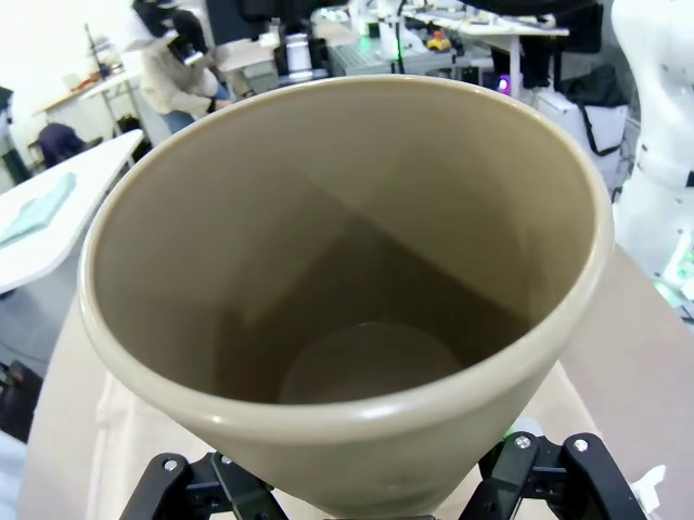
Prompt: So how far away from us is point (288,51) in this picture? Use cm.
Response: Somewhere near 19.3 cm.

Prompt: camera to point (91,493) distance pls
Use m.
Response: It's roughly 0.218 m from the lens.

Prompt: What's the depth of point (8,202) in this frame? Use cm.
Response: Point (8,202) sits about 83.5 cm away.

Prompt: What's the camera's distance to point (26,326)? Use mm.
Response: I'd say 1676 mm.

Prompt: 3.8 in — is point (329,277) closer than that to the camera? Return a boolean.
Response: false

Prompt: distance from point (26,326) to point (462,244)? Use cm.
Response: Around 242.8 cm, point to point.

